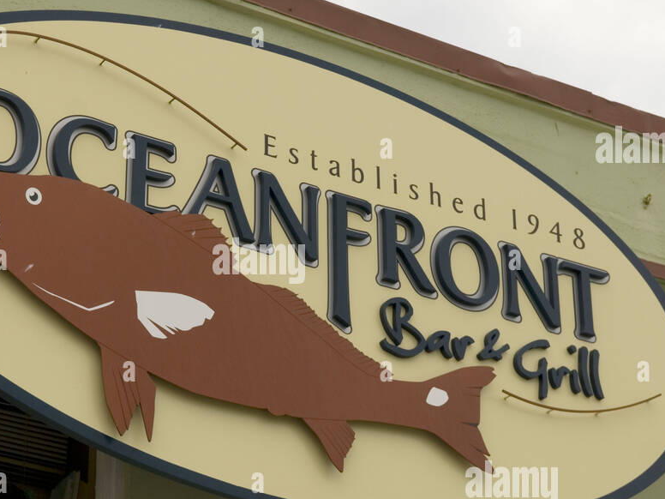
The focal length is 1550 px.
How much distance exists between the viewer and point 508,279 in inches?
299

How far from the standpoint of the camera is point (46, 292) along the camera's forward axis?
5936mm

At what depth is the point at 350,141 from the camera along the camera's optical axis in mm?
7522

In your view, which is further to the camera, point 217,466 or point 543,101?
point 543,101

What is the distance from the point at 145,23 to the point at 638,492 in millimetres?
3216

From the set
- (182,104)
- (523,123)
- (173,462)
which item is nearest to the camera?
(173,462)

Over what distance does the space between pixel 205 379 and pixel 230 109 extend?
1516 mm

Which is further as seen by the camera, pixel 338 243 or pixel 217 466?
pixel 338 243

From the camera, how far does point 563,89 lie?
9.15 meters

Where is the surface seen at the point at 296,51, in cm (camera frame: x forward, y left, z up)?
(800, 19, 102)

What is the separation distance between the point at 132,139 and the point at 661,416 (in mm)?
2968

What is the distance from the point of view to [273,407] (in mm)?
6314

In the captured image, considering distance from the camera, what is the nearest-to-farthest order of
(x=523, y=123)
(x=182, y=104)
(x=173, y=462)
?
(x=173, y=462)
(x=182, y=104)
(x=523, y=123)

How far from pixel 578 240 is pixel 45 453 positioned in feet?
9.76

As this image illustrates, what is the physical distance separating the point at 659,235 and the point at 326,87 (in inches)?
99.2

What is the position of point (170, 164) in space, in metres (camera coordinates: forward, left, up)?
(6.76, 0.71, 0.37)

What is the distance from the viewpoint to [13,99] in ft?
21.2

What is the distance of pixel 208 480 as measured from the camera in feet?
19.4

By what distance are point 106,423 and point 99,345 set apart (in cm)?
34

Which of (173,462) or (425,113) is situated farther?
(425,113)

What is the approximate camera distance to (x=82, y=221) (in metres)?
6.24

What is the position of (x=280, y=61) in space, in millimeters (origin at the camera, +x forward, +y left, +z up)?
(7555, 253, 915)

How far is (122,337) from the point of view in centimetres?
605
